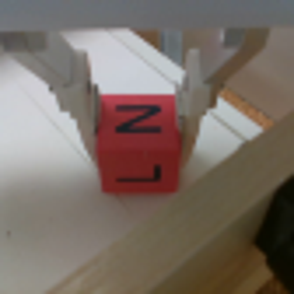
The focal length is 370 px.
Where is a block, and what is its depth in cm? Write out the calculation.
Position in the image: (138, 148)
Opposite edges: (99, 143), (180, 143)
Apparent size = 180 - 99 = 81 px
Real size ≈ 3.8 cm
Depth = focal length · real size / apparent size = 370 · 3.8 / 81 = 17.4 cm
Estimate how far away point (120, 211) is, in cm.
16.9
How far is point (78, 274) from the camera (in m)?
0.09
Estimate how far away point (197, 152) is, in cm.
18.7
